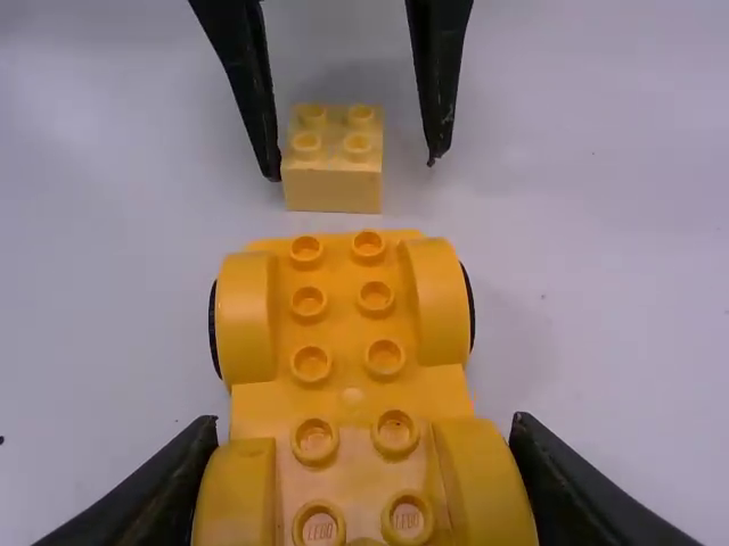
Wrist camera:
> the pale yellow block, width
~0.032 metres.
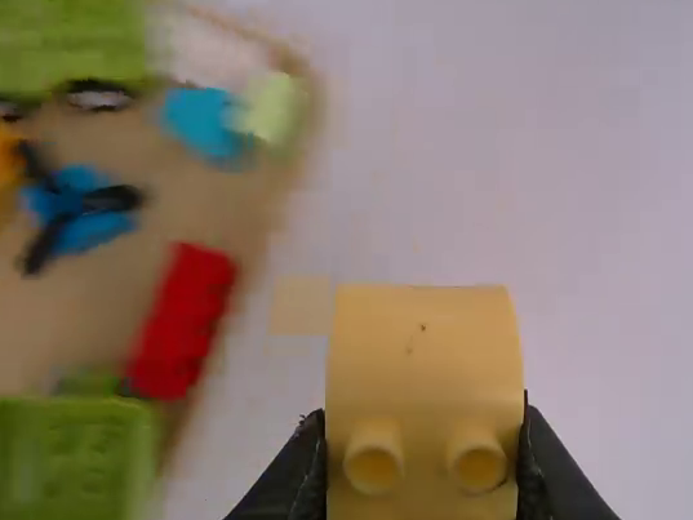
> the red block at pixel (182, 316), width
~0.029 metres.
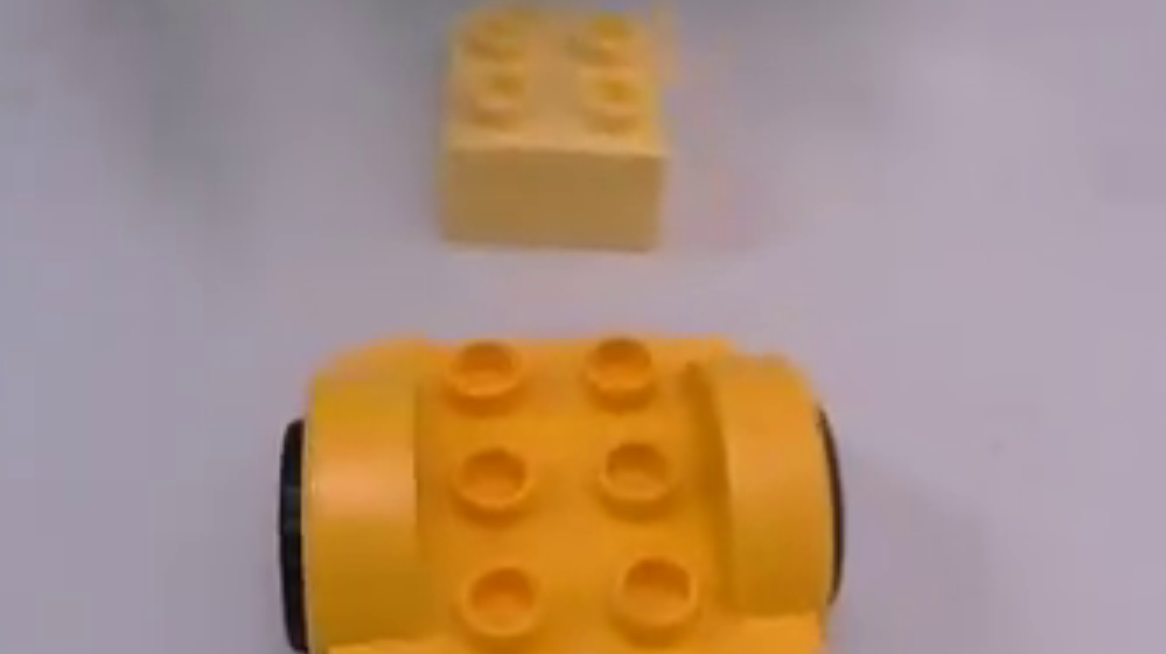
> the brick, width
~0.033 metres.
